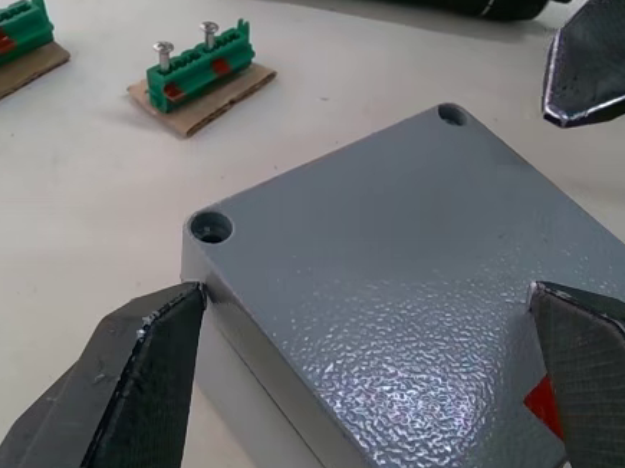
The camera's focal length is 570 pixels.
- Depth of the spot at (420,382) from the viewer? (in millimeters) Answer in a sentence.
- The z-distance from the camera to the spot at (420,382) is 94 millimeters.
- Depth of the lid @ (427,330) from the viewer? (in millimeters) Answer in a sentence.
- The z-distance from the camera to the lid @ (427,330) is 98 millimeters.
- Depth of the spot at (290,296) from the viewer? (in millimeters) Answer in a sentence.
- The z-distance from the camera to the spot at (290,296) is 97 millimeters.
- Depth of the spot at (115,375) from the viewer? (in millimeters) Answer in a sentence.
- The z-distance from the camera to the spot at (115,375) is 67 millimeters.
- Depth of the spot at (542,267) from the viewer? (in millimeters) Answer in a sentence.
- The z-distance from the camera to the spot at (542,267) is 113 millimeters.
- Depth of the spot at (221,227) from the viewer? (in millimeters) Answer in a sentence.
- The z-distance from the camera to the spot at (221,227) is 115 millimeters.
